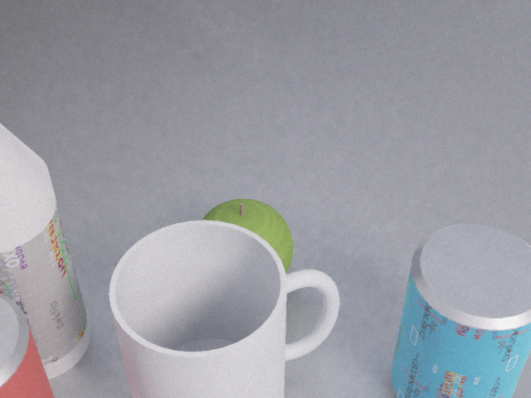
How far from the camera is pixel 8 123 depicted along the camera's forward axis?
2.220ft

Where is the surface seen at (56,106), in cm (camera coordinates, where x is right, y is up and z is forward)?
(-18.9, 8.3, 69.5)

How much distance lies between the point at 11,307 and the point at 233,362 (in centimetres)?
11.7

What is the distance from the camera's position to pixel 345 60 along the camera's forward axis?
0.746m

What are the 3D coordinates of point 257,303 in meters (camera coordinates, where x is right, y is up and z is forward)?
(-0.005, -0.063, 0.460)

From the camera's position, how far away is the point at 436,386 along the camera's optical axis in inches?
16.96

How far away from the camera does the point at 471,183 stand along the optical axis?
2.030ft

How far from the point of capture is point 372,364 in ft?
1.625

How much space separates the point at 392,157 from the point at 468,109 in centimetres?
10.1

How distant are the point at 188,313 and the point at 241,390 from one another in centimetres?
9.7

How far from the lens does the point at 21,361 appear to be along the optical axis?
14.69 inches

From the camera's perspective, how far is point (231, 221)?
0.501 metres

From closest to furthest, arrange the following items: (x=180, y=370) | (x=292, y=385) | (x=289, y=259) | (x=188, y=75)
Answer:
(x=180, y=370), (x=292, y=385), (x=289, y=259), (x=188, y=75)

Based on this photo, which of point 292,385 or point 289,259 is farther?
point 289,259

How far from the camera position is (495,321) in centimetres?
38.5

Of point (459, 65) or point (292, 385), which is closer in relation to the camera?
point (292, 385)

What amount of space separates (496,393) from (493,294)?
0.069 meters
